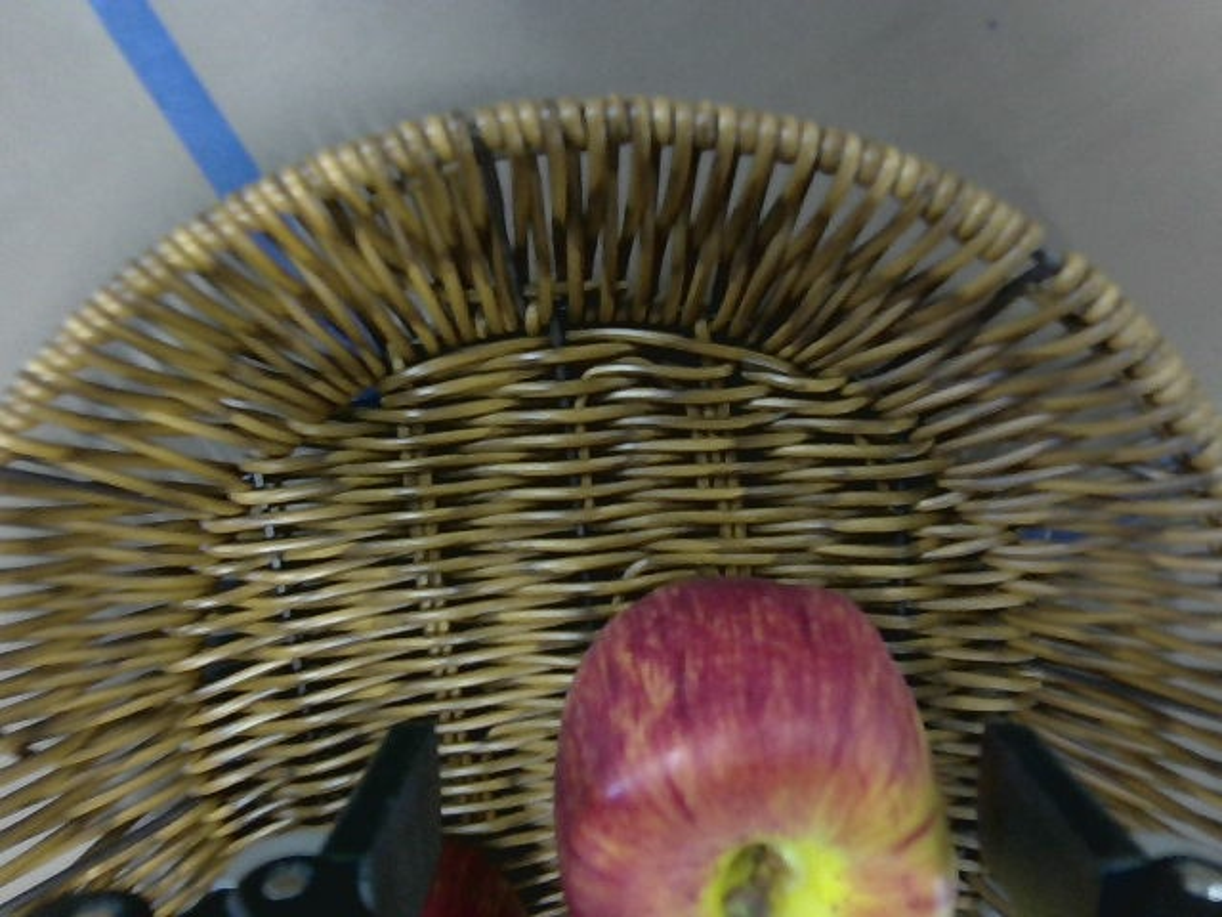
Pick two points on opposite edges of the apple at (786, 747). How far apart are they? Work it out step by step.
Actual size ≈ 5.0 cm
Edges: (560, 747), (928, 747)
Size in pixels = 928 - 560 = 368 px
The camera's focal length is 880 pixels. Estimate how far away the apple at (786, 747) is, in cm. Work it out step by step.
Distance from the camera = focal length * actual size / size in pixels = 880 * 5.0 / 368 = 12.0 cm
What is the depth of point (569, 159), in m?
0.14
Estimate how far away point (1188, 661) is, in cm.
15.8
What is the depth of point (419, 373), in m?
0.16
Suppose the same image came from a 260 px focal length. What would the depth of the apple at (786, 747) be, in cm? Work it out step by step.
Distance from the camera = focal length * actual size / size in pixels = 260 * 5.0 / 368 = 3.5 cm
